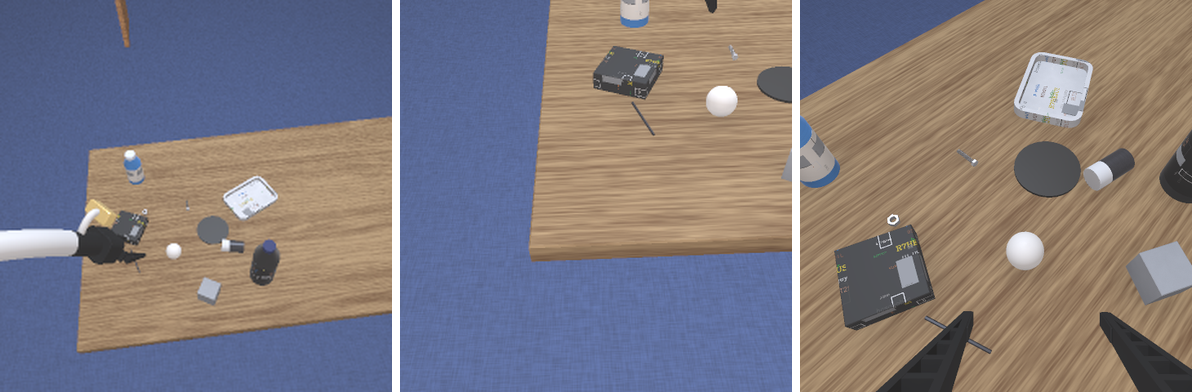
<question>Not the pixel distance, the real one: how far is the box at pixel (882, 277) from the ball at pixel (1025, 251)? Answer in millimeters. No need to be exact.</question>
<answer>152 millimetres.</answer>
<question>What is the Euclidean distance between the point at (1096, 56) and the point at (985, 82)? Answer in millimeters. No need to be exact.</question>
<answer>207 millimetres.</answer>
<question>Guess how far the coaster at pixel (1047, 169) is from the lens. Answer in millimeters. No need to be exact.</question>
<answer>432 millimetres.</answer>
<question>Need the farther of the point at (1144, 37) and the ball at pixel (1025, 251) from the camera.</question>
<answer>The point at (1144, 37).</answer>
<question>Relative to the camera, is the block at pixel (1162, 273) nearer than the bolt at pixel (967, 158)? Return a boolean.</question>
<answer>True</answer>
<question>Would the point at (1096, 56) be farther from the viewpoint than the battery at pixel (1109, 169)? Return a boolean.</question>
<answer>True</answer>
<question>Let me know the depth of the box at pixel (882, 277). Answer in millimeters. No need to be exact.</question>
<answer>340 millimetres.</answer>
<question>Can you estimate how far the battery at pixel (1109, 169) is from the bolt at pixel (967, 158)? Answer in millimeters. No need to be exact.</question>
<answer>190 millimetres.</answer>
